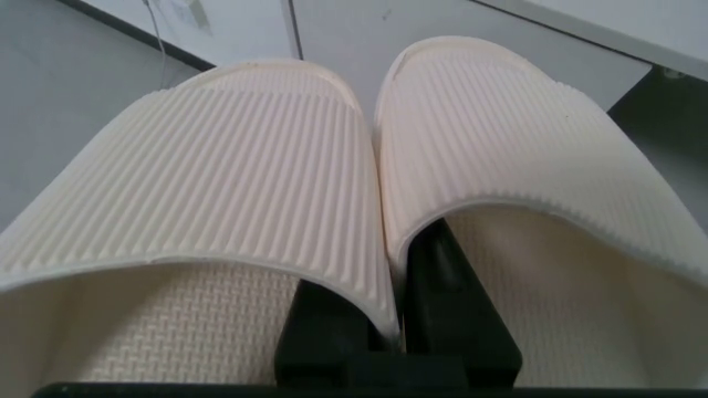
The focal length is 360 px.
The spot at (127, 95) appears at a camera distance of 47.6in.
